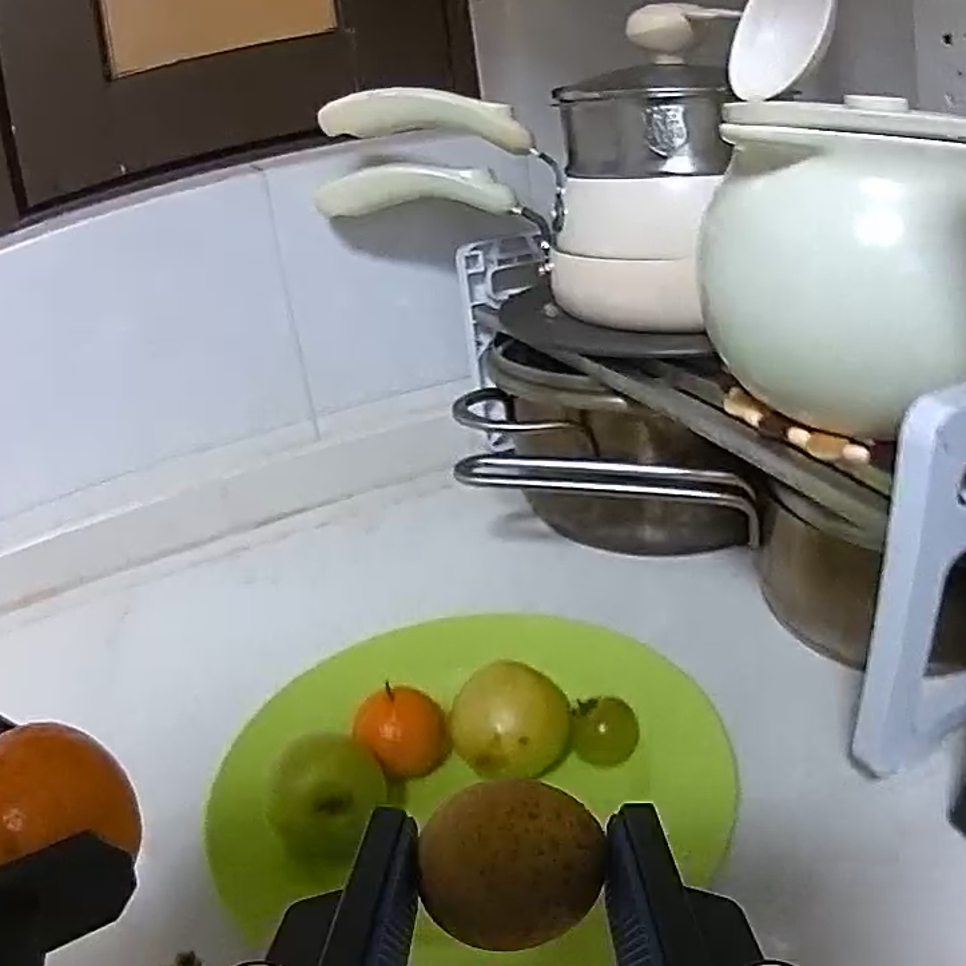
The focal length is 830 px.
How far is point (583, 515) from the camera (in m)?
0.50
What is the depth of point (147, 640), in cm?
47.9
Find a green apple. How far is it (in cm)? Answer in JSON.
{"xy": [321, 790], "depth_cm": 30.3}
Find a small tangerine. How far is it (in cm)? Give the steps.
Pixel: (398, 724)
Edge pixels: (370, 695), (439, 766)
Size in the image = sqrt((439 - 370)^2 + (766 - 695)^2) = 99 px
Real size: about 4.2 cm
Depth = focal length * real size / size in the image = 830 * 4.2 / 99 = 35.2 cm
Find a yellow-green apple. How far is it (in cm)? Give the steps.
Pixel: (507, 712)
Edge pixels: (448, 719), (572, 719)
Size in the image = 572 - 448 = 124 px
Real size: about 5.1 cm
Depth = focal length * real size / size in the image = 830 * 5.1 / 124 = 34.1 cm
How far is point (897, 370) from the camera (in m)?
0.26
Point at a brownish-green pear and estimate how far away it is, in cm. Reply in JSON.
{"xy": [513, 862], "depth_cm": 10.7}
